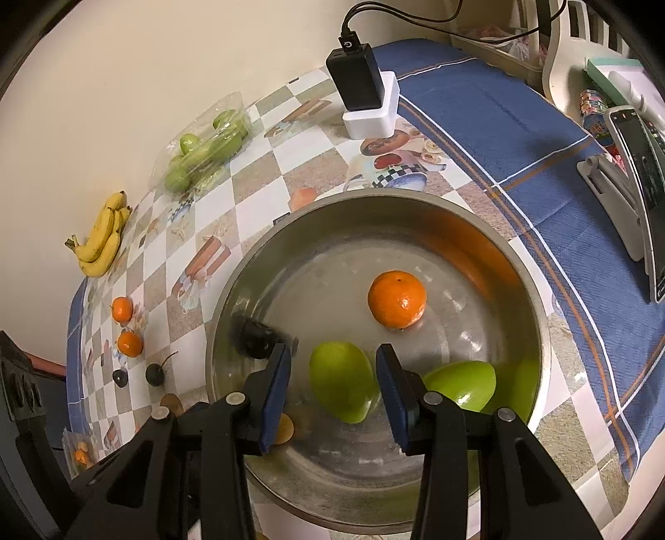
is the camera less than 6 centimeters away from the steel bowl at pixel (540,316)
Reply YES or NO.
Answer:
NO
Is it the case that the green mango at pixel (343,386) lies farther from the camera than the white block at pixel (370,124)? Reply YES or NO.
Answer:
NO
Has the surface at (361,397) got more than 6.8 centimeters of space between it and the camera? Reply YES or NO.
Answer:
YES
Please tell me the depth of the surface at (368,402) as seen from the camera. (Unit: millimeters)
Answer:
Estimated at 140 millimeters.
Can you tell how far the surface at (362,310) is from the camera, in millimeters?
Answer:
It's roughly 183 millimeters from the lens.
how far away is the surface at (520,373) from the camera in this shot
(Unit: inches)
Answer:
Roughly 4.5 inches.
